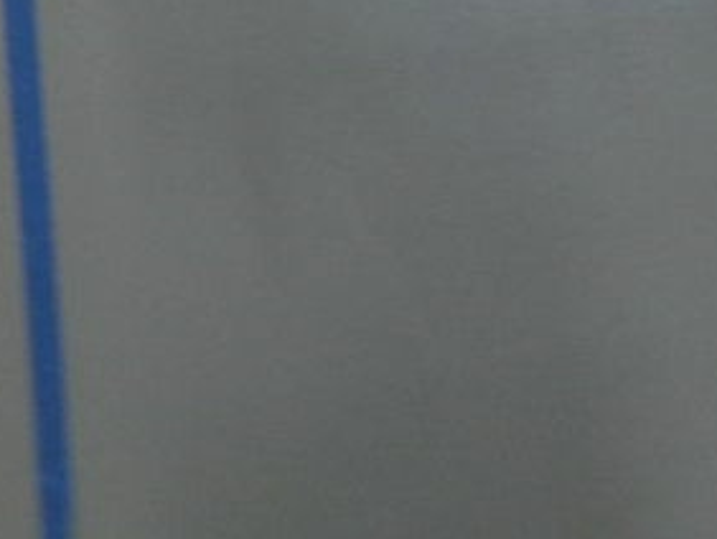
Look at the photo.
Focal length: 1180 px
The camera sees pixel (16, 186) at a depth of 34.1 centimeters.
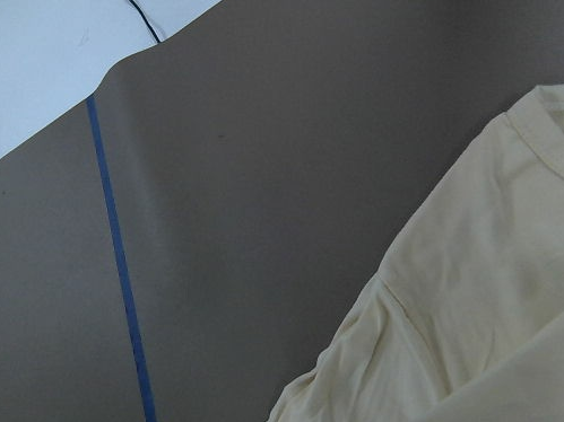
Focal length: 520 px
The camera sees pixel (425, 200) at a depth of 32.4 centimeters.
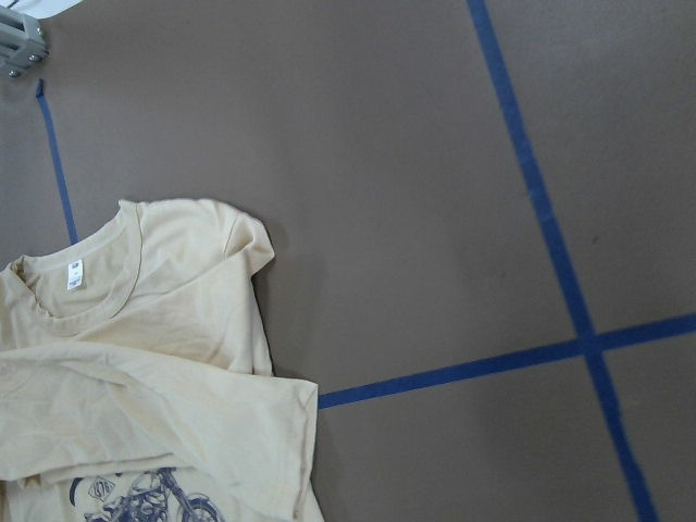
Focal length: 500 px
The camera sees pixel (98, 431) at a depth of 45.6 centimeters.
